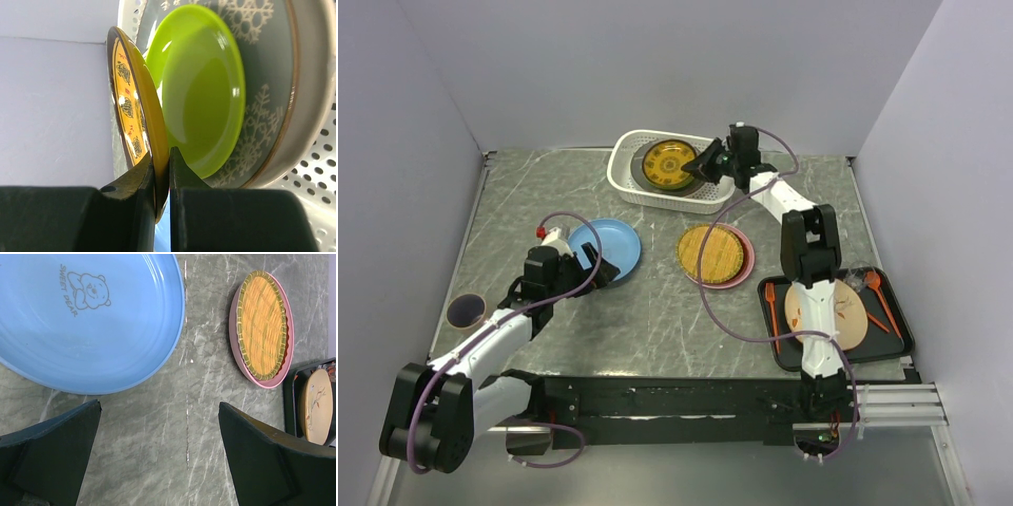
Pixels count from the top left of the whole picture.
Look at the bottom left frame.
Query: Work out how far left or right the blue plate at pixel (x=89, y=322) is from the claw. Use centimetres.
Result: 6.9 centimetres left
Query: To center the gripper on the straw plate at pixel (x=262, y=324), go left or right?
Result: right
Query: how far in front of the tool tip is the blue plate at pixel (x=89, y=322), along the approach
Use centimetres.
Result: about 8.4 centimetres
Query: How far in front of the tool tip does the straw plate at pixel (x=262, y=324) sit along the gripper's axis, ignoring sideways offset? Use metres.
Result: about 0.229 metres
